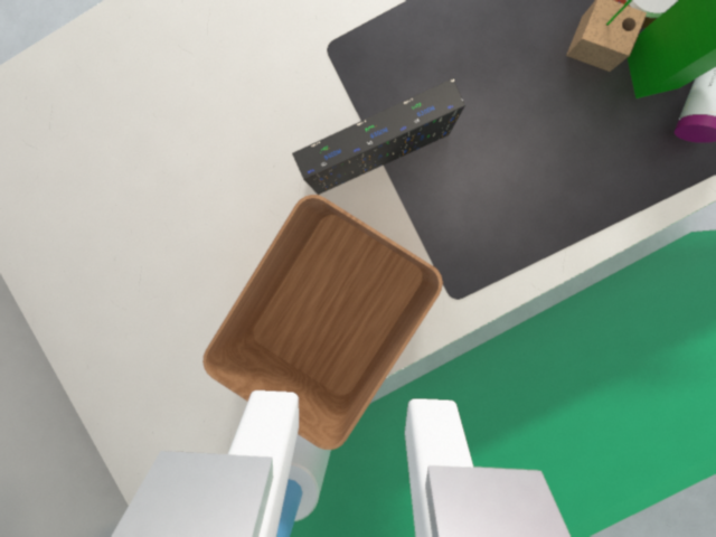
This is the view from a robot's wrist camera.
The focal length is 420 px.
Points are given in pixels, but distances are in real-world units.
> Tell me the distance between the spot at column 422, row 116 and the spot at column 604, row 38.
28.5 cm.
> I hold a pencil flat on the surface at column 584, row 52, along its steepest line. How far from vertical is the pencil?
0 degrees.
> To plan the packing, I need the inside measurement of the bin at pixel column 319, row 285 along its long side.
22.6 cm.
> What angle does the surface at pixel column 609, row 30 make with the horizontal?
1 degree.
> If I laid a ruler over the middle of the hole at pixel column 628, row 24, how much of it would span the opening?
1.8 cm.
